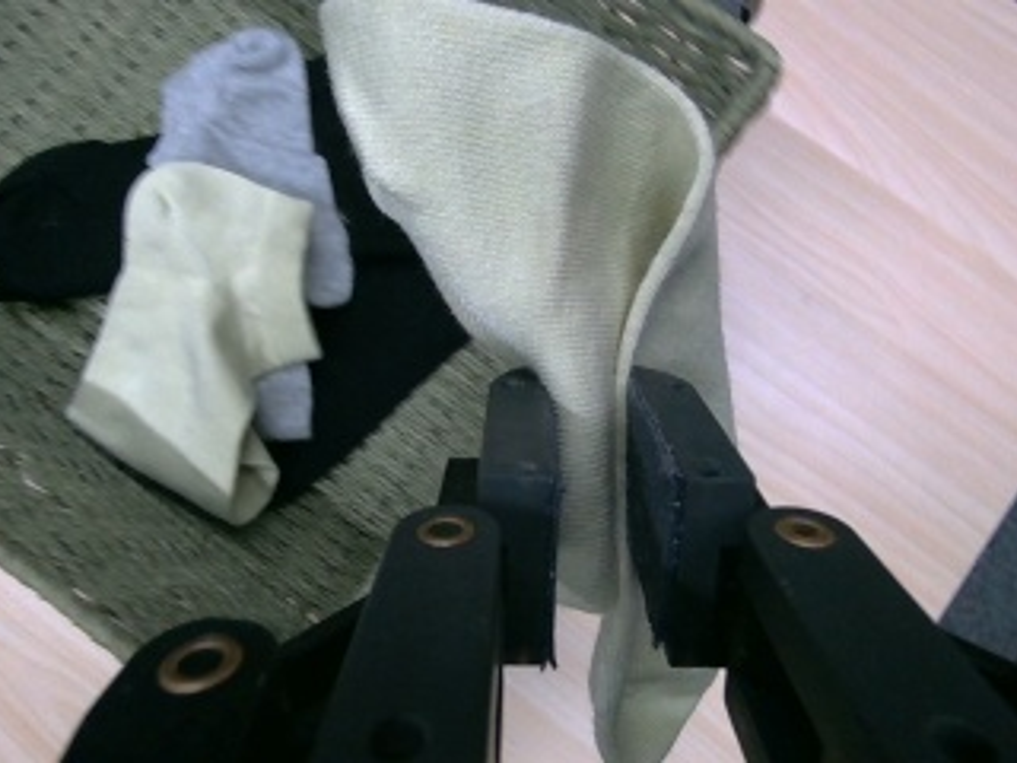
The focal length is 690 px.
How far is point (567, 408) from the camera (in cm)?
9.6
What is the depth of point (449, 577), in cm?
6.4
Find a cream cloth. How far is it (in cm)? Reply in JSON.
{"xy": [208, 325], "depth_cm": 26.9}
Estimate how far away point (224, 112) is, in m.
0.31
